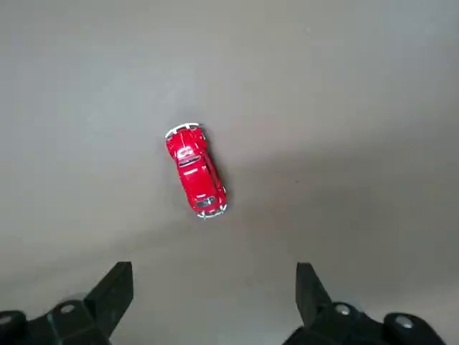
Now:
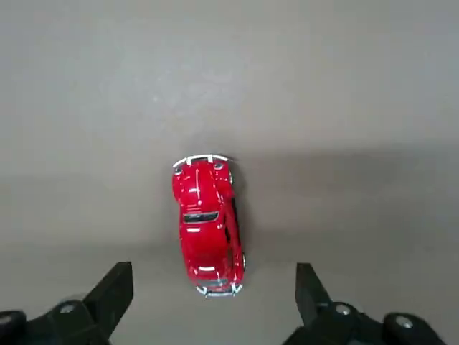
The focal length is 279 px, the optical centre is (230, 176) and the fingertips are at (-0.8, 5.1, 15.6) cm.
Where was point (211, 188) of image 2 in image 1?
[192, 143]
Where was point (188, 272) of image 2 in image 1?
[189, 200]
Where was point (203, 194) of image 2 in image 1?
[187, 147]
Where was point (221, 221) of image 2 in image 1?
[203, 161]
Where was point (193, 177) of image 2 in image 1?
[180, 139]
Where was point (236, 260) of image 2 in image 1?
[218, 187]
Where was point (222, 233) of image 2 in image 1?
[205, 168]
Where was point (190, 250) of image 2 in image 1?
[187, 184]
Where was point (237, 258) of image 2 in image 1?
[218, 185]
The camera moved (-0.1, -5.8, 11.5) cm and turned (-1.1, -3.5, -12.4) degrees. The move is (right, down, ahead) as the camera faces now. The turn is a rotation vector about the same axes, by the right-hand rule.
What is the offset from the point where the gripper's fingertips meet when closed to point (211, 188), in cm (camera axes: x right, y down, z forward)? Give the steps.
In image 1: (192, 143)
Lens distortion: small
With the camera's turn undone = (192, 143) rotated by (1.1, 3.5, 12.4) degrees = (218, 132)
Disparity in y = 132 − 188 = -56 px
Pixels from centre = 132 − 176 = -44 px
Depth = (focal length × move down − pixels from centre × move ahead) / disparity = (279 × (-5.8) − (-44) × 11.5) / (-56) = (-1618.2 − (-506)) / (-56) = -1112.2 / (-56) = 19.9 cm
Right of the camera = (x − centre x) × depth / focal length = (211 − 230) × 19.9 / 279 = -1.4 cm
Down from the camera = (y − centre y) × depth / focal length = (188 − 176) × 19.9 / 279 = 0.9 cm
Offset = (right, down, depth) − fingertips = (-1.4, 0.9, 19.9) − (-0.8, 5.1, 15.6) = (-0.6, -4.2, 4.3) cm
Would the fingertips close on that exact spot? no
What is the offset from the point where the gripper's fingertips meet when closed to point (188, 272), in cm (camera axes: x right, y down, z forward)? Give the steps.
In image 1: (189, 200)
Lens distortion: small
With the camera's turn undone = (189, 200) rotated by (1.1, 3.5, 12.4) degrees = (203, 187)
Disparity in y = 187 − 272 = -85 px
Pixels from centre = 187 − 176 = 11 px
Depth = (focal length × move down − pixels from centre × move ahead) / disparity = (279 × (-5.8) − 11 × 11.5) / (-85) = (-1618.2 − 126.5) / (-85) = -1744.7 / (-85) = 20.5 cm
Right of the camera = (x − centre x) × depth / focal length = (188 − 230) × 20.5 / 279 = -3.1 cm
Down from the camera = (y − centre y) × depth / focal length = (272 − 176) × 20.5 / 279 = 7.1 cm
Offset = (right, down, depth) − fingertips = (-3.1, 7.1, 20.5) − (-0.8, 5.1, 15.6) = (-2.3, 2.0, 4.9) cm
Would the fingertips close on that exact spot? no
